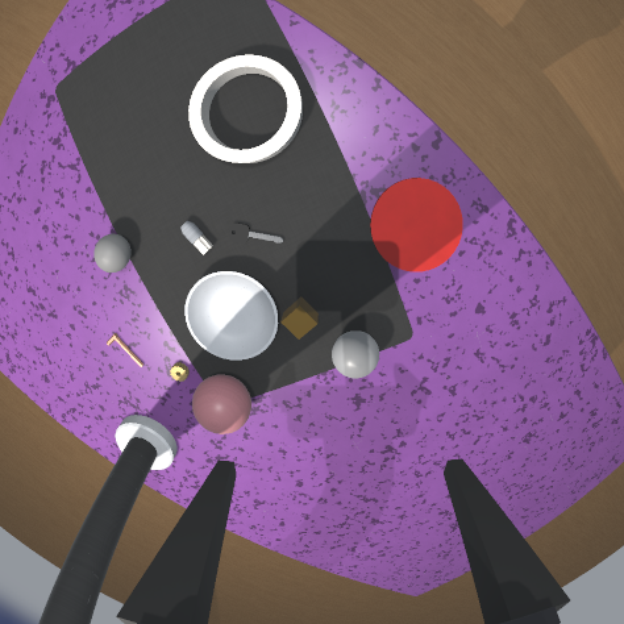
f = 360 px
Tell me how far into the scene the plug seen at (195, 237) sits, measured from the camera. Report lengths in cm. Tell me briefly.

Roughly 32.0 cm from the viewpoint.

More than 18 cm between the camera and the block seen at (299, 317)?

yes

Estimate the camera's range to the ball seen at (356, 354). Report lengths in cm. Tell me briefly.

The ball seen at (356, 354) sits about 32.6 cm away.

